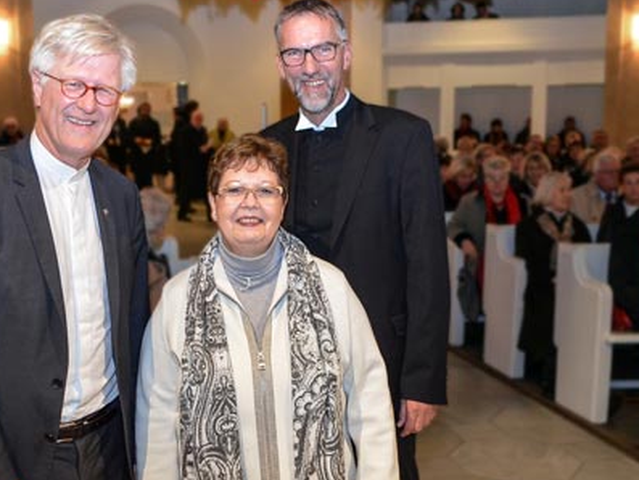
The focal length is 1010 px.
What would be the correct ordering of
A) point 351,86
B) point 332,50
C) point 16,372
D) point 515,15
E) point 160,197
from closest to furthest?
point 16,372
point 332,50
point 160,197
point 351,86
point 515,15

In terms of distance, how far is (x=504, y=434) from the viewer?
17.8 feet

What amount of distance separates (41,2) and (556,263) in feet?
37.2

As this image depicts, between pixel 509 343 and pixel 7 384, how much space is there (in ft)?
16.0

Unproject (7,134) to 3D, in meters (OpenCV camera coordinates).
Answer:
(-3.28, -1.11, 10.46)

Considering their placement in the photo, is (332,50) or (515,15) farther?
(515,15)

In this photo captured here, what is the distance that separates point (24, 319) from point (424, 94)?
17505 mm

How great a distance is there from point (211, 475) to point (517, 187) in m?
6.10

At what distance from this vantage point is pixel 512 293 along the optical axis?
21.1 ft

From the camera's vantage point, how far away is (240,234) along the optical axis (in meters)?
2.19

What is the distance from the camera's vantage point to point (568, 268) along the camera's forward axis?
5.89 meters

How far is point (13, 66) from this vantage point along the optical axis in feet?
38.0

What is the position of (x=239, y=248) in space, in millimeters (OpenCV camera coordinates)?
(-179, 20, 2234)

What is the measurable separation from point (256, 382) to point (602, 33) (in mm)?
15257

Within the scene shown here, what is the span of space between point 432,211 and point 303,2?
0.62m

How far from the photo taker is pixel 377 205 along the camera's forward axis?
2.62m

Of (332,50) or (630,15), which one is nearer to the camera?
(332,50)

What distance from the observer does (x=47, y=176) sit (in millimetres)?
2107

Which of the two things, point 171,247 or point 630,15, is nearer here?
point 171,247

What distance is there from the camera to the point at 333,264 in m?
2.60

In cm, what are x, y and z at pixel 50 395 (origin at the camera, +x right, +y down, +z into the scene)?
(-55, 32, 202)

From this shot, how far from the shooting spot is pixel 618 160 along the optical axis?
7.77 metres

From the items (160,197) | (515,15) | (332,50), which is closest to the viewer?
(332,50)
